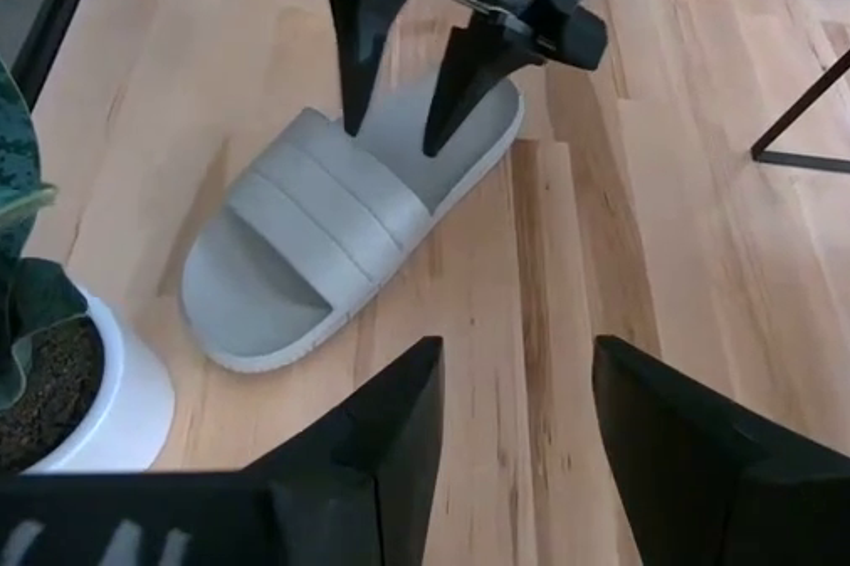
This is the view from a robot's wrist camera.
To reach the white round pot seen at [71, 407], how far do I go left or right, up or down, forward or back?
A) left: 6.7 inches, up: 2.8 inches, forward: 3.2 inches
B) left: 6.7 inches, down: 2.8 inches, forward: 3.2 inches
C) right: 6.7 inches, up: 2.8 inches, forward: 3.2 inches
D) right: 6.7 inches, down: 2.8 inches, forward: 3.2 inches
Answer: B
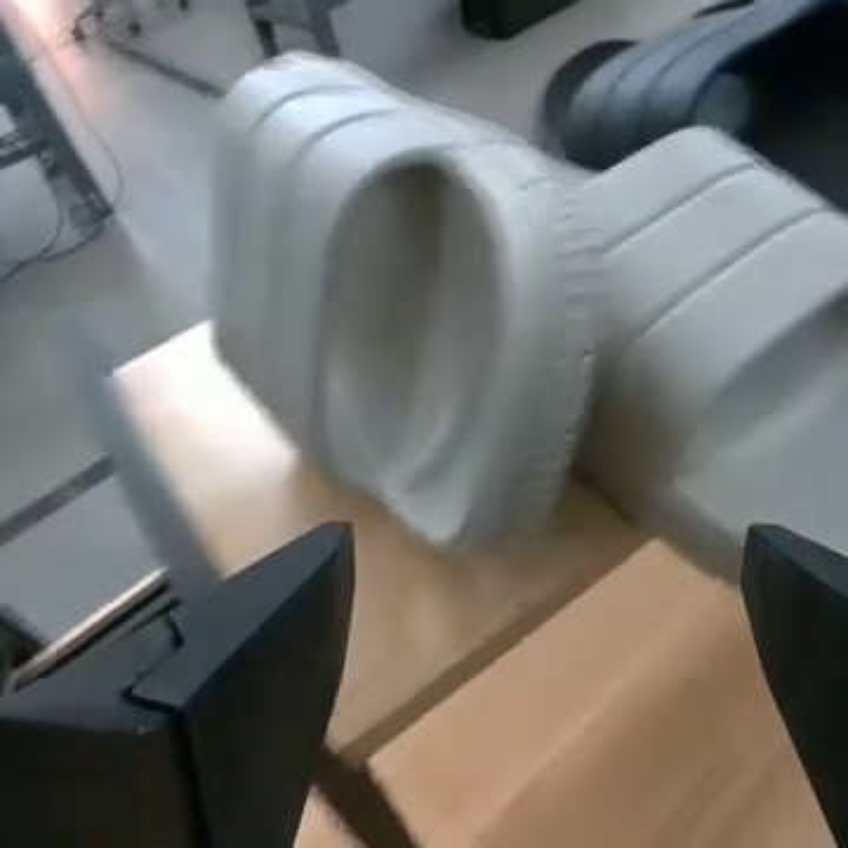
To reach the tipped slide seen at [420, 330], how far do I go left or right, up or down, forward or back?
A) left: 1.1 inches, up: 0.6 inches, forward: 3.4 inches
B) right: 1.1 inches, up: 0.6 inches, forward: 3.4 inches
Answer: A
